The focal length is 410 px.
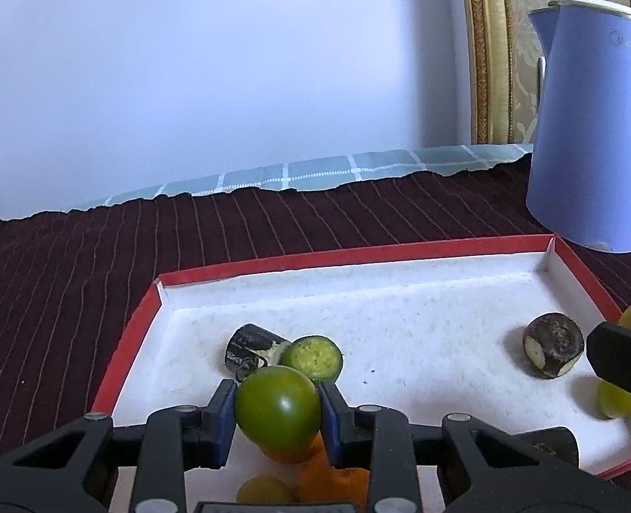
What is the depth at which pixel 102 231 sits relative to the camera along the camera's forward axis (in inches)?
17.68

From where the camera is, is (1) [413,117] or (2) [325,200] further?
(1) [413,117]

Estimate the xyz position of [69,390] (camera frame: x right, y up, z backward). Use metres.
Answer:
(-0.176, -0.094, -0.243)

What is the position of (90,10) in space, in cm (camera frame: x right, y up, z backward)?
(-43.7, 51.8, -62.7)

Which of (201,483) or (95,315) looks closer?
(201,483)

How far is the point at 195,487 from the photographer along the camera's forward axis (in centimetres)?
18.2

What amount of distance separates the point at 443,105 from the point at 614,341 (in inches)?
28.56

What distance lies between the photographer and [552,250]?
0.286m

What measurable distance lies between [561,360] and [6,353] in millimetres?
428

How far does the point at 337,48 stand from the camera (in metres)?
0.688

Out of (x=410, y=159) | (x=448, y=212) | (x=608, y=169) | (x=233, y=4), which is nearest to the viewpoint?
(x=608, y=169)

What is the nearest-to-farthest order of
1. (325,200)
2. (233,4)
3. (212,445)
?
(212,445) → (325,200) → (233,4)

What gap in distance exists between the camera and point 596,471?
0.158 metres

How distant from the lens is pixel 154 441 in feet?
0.255

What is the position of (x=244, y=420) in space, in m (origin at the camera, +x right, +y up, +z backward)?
(-0.023, -0.055, -0.128)

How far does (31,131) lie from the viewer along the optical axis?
2.511 feet

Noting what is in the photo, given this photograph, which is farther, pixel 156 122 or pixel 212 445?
pixel 156 122

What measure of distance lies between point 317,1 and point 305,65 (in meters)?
0.128

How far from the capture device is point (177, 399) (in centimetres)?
23.2

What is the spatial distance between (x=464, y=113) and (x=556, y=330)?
56.9cm

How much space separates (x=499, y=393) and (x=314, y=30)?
26.86 inches

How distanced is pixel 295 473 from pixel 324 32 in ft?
2.346

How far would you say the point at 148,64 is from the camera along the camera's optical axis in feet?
2.310
